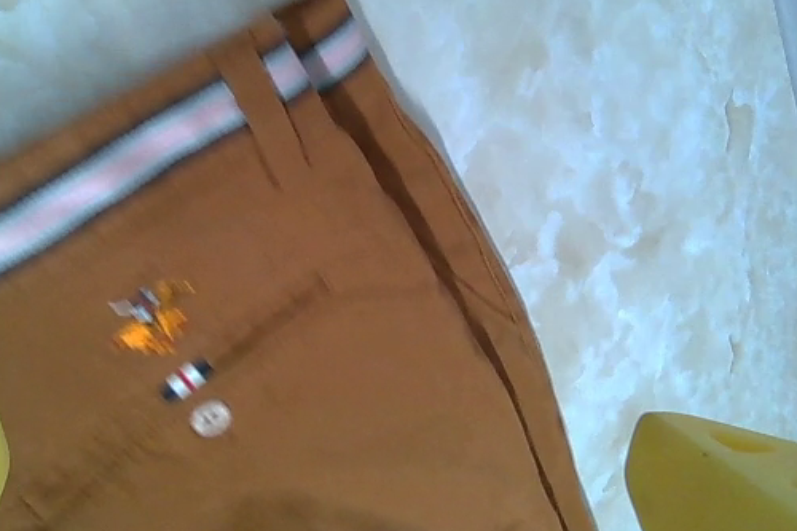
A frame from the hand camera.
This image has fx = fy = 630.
How far away along the pointing direction is the small light button at x=209, y=420 from the gripper fingertips? [centimeters]
Answer: 10.9
Nearer to the end effector: the brown cloth at x=340, y=380 or the pale striped waistband at x=54, y=212?
Answer: pale striped waistband
How far should the hand move laterally to line up with the small light button at x=209, y=420? [centimeters]
Answer: 4.1 left
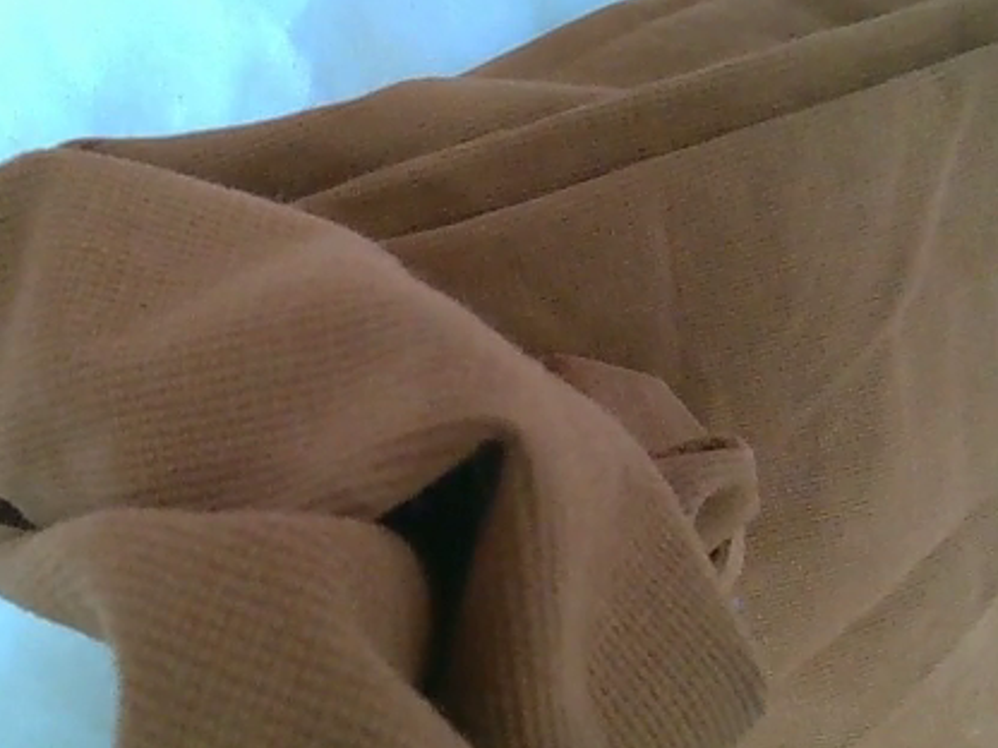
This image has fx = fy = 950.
How far away along the pointing direction is the long pants at x=879, y=293 from the gripper fingertips? [centimeters]
Answer: 8.1
How far should the hand move laterally to line up with the long pants at x=879, y=293? [centimeters]
Answer: 8.3 right
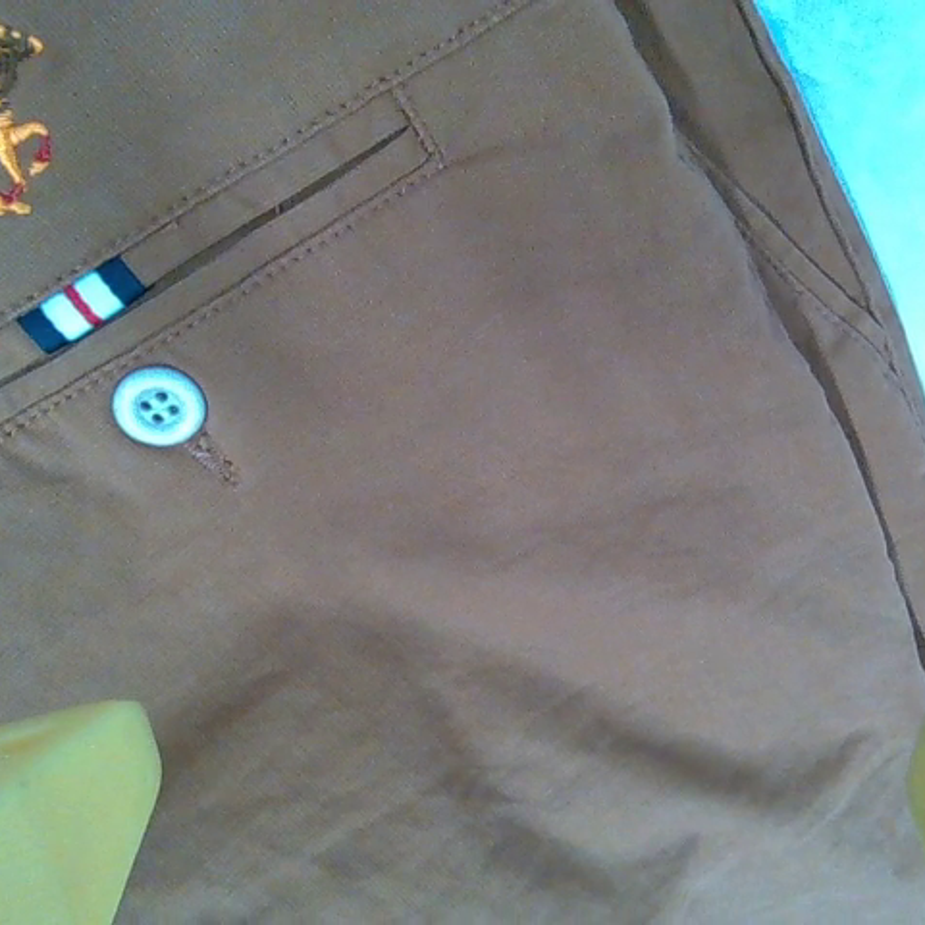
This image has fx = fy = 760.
How far away along the pointing direction is the stitched pocket slit at x=214, y=224 from the gripper fingertips? [centimeters]
Answer: 8.5
How far should the hand move laterally to line up with the white button at x=158, y=405? [centimeters]
Answer: 7.6 left
